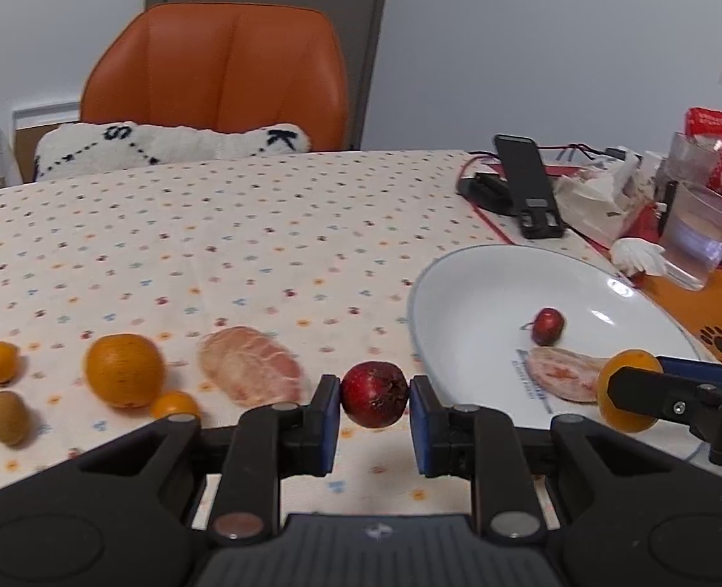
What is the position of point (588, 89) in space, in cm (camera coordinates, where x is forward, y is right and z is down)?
(91.9, 51.8, -46.4)

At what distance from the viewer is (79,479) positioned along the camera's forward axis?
65mm

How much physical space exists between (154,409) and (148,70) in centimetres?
71.8

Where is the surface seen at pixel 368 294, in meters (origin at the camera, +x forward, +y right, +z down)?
(0.336, 0.005, 0.001)

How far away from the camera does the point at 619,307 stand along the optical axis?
1.052 feet

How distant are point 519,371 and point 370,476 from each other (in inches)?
4.79

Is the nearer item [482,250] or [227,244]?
[482,250]

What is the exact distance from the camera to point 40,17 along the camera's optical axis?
1.087 metres

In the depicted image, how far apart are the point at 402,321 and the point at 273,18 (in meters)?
0.660

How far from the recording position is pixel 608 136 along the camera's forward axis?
35.52 inches

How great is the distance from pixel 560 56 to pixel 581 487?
1161mm

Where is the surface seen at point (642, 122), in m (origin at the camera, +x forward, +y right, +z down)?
(0.814, 0.586, -0.354)

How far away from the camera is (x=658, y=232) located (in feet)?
1.709

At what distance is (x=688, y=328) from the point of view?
365 mm

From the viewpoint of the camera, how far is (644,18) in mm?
729

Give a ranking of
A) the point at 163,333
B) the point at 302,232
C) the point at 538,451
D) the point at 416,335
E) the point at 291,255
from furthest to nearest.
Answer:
the point at 302,232, the point at 291,255, the point at 163,333, the point at 416,335, the point at 538,451

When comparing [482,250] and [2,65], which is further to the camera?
[2,65]

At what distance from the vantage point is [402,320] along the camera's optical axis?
31.9 cm

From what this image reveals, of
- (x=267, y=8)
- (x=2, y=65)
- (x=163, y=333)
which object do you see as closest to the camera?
(x=163, y=333)

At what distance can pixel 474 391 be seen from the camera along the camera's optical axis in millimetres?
266

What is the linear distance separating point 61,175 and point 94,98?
0.502ft

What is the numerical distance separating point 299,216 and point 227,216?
0.210 ft

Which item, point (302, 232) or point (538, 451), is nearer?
point (538, 451)
